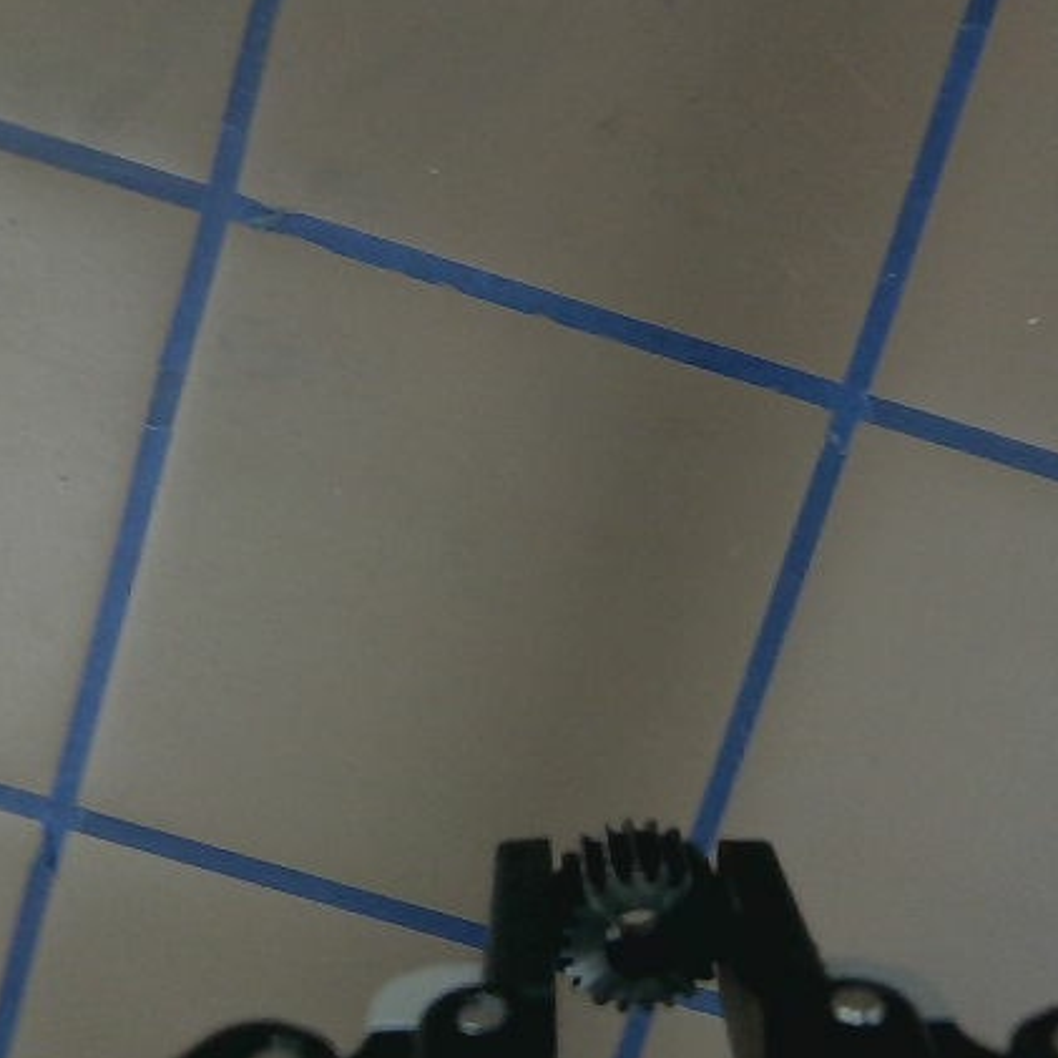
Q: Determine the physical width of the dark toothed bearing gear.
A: around 1.7 cm
